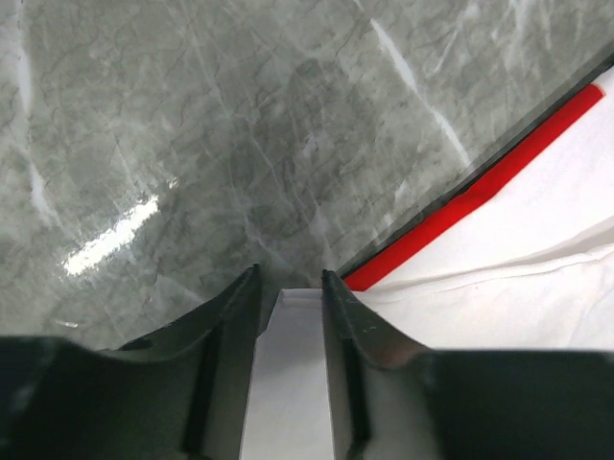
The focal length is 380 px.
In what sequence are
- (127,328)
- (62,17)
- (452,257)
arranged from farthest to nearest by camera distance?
(452,257) > (127,328) > (62,17)

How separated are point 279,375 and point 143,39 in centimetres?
14.1

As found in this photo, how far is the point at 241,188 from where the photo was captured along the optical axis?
5.76 inches

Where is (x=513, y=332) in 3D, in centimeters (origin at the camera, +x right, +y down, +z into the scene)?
(10.1, 4.9, 18.1)

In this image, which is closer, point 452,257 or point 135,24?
point 135,24

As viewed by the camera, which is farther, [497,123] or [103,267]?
[497,123]

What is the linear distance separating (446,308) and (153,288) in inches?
5.06

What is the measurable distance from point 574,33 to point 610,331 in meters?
0.156

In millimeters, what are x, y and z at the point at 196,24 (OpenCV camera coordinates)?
(-39, -74, 132)

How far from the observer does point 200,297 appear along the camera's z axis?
0.150 meters

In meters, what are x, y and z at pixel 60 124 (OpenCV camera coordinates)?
(-0.084, -0.037, 0.128)

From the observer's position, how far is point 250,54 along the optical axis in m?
0.138

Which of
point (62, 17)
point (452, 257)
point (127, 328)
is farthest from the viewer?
point (452, 257)

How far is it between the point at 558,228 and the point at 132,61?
0.648 feet

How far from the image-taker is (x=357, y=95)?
0.150 metres

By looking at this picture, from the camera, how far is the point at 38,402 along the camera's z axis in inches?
1.21

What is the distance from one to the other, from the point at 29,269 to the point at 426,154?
0.161 metres

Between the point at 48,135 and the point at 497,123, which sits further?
the point at 497,123

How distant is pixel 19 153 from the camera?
0.127 meters

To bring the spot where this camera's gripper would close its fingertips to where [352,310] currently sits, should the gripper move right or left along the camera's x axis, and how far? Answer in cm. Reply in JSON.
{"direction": "right", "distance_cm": 1.8}

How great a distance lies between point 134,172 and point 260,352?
0.289 feet

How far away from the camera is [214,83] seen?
137 millimetres

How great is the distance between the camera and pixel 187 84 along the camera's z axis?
0.135 meters

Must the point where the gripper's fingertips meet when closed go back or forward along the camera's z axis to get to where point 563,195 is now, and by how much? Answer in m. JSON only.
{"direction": "forward", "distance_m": 0.027}

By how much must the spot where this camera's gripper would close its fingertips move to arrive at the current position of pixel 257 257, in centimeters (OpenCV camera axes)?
(-1.4, -0.8, 0.3)

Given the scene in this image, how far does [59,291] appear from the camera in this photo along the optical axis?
137 mm

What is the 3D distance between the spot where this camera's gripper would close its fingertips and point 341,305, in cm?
4.9
